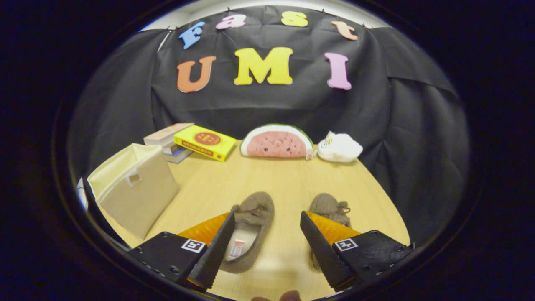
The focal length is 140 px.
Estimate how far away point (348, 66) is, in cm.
57.9
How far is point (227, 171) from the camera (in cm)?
46.8
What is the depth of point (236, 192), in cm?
36.4
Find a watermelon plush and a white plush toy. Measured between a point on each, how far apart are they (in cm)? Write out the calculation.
Watermelon plush: pixel (276, 140), depth ≈ 52.5 cm
White plush toy: pixel (339, 149), depth ≈ 48.7 cm
Offset in the image plane ≈ 25.3 cm
Depth offset = 52.5 - 48.7 = 3.8 cm
Distance = √(offset in the image plane² + depth offset²) = √(25.3² + 3.8²) = 25.6 cm
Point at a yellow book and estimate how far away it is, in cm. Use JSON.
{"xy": [210, 143], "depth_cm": 54.4}
